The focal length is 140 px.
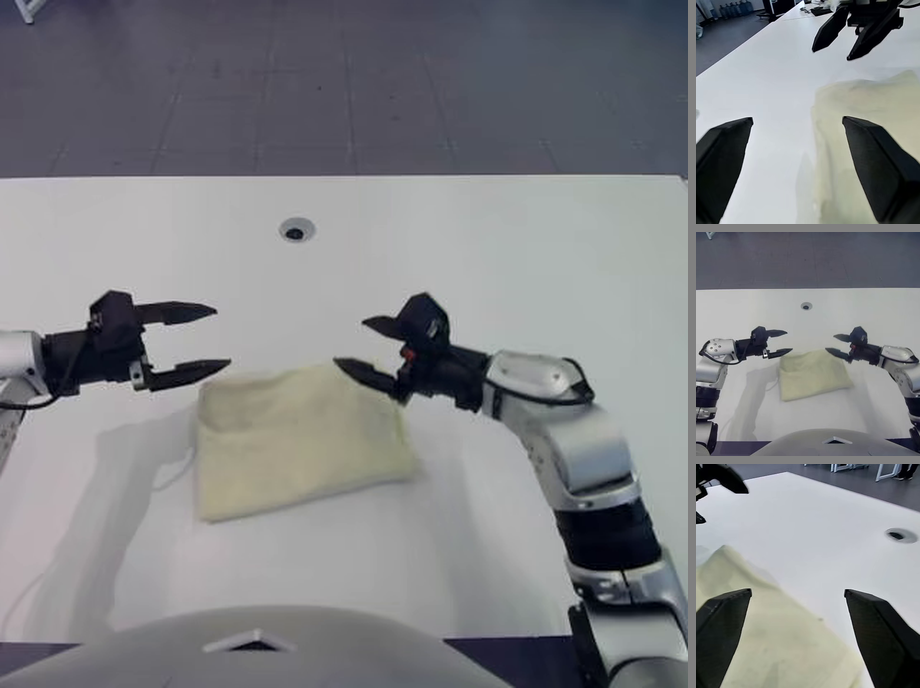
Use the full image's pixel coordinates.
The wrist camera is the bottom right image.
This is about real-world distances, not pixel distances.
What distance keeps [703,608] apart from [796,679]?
108 millimetres

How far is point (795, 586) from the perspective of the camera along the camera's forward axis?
0.207 meters

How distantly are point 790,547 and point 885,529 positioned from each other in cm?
20.4

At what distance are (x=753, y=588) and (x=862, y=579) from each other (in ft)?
0.521

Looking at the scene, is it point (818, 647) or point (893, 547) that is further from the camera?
point (893, 547)

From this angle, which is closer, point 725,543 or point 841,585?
point 841,585

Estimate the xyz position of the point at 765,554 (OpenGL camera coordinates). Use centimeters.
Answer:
(-7.8, 4.0, -26.4)

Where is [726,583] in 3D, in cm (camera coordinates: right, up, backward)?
(-12.4, -1.1, -21.4)

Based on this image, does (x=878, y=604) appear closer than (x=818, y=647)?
Yes

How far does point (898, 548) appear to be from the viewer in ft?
0.889

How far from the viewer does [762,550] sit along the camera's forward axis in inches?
10.69

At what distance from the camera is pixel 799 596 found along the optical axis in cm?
19.5

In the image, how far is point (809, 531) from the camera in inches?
12.60

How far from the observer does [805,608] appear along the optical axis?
182mm

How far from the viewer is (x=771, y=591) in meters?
0.200

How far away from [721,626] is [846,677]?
120 mm

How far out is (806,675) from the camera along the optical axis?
13.0 centimetres
